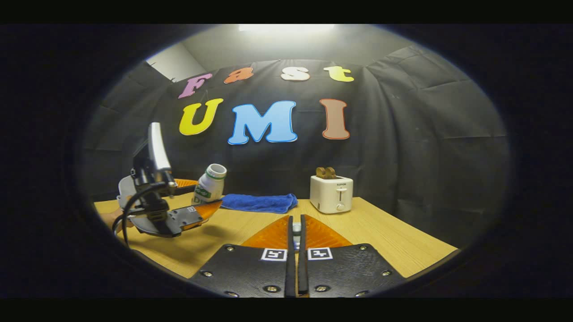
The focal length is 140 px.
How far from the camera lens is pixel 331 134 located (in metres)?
0.67

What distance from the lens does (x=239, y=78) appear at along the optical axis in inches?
26.57

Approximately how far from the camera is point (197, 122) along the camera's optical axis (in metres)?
0.71

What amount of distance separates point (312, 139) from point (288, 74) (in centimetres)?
55.8

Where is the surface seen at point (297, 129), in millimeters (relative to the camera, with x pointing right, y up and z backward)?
(55, 247, -676)

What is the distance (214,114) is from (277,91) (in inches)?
17.13

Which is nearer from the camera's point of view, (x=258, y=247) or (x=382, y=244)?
(x=258, y=247)

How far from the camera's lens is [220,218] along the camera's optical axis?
41.8 cm

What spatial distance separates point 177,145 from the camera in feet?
2.30

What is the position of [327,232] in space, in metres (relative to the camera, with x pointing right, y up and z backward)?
(0.034, -0.057, -0.098)

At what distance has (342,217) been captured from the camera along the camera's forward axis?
45.4 cm

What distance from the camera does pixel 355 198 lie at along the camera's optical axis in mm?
675

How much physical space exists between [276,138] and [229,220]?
0.50 metres

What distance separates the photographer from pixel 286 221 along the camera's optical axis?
0.12 meters

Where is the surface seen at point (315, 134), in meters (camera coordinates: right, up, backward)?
(0.151, 0.219, -0.674)

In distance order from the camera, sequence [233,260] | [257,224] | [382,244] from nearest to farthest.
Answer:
[233,260] < [382,244] < [257,224]

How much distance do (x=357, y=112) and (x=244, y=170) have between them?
2.509ft

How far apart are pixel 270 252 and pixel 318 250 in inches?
1.14

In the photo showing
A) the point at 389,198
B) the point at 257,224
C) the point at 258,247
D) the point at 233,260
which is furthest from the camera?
the point at 389,198

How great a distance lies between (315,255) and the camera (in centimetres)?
6.3

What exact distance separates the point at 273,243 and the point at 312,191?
0.56 meters

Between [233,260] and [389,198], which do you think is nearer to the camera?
[233,260]
